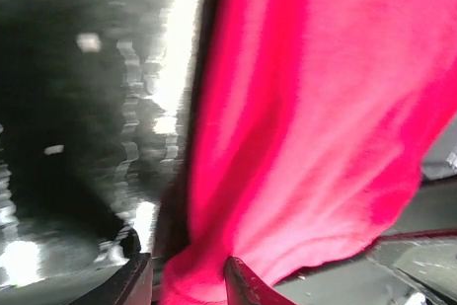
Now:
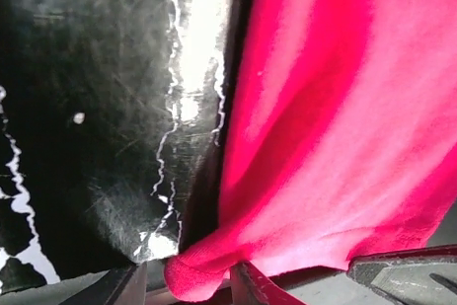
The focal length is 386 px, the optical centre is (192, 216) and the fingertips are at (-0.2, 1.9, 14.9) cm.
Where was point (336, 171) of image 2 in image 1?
[284, 197]
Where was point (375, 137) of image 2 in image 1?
[313, 169]
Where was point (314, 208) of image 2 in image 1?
[272, 227]
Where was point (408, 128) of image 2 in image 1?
[341, 160]
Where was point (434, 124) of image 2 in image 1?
[363, 156]
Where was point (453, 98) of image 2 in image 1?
[376, 135]
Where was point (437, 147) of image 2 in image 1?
[367, 174]
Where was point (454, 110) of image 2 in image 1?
[378, 144]
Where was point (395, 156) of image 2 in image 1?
[332, 182]
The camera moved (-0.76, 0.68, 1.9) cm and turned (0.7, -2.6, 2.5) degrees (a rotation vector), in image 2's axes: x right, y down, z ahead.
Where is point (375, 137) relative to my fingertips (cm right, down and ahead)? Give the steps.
Same point in image 1: (313, 169)
Lens distortion: small
With the camera's turn undone = (313, 169) rotated by (-0.7, 2.6, -2.5) degrees = (330, 167)
Parallax in x = 330 - 375 = -45 px
Pixels from centre = 330 - 192 = 138 px
Depth = (focal length · move right - pixels from centre · move ahead) / parallax = (386 · (-0.76) - 138 · 1.9) / (-45) = (-293.36 - 262.2) / (-45) = -555.56 / (-45) = 12.3 cm
Right of the camera = (x - centre x) · depth / focal length = (375 - 192) · 12.3 / 386 = 5.8 cm
Down from the camera = (y - centre y) · depth / focal length = (137 - 216) · 12.3 / 386 = -2.5 cm
From the fingertips = (right, down, depth) - fingertips = (5.8, -2.5, 12.3) - (-0.2, 1.9, 14.9) = (6.0, -4.4, -2.6) cm
Between the fingers? no
